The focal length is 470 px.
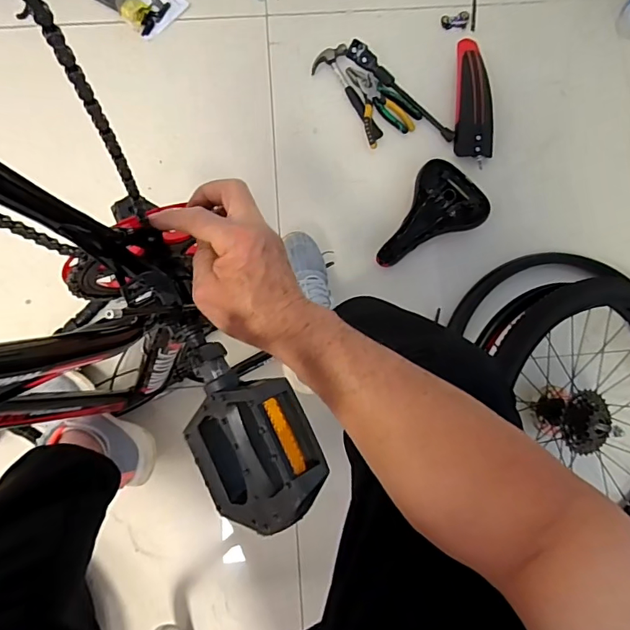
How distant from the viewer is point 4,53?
1.000 m

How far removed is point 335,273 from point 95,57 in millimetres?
692

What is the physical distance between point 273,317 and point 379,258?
23.20 inches

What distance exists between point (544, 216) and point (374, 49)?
540 millimetres

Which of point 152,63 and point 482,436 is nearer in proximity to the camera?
point 482,436

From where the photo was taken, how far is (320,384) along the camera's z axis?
13.85 inches

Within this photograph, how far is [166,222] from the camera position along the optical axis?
1.216 feet

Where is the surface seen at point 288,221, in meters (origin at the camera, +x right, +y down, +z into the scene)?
(-0.052, -0.195, 0.939)

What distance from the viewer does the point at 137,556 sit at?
909 mm

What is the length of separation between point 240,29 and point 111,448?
0.867 m

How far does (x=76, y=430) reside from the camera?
76.8cm

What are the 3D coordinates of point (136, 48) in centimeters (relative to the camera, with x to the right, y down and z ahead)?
(-38.7, -58.1, 96.5)

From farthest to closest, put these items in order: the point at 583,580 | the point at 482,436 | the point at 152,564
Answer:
1. the point at 152,564
2. the point at 482,436
3. the point at 583,580

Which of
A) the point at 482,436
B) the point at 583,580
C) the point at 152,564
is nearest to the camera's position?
the point at 583,580

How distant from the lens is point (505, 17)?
93.7 centimetres

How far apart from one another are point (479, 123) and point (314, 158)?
339mm

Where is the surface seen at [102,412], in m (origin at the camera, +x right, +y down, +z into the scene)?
(-0.358, 0.157, 0.831)

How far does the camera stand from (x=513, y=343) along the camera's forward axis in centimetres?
74.5

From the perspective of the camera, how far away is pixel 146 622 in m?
0.889

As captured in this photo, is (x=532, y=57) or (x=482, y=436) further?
(x=532, y=57)

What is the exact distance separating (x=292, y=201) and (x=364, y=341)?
0.632 m

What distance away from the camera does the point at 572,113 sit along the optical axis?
3.096ft

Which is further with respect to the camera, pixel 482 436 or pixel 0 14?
pixel 0 14
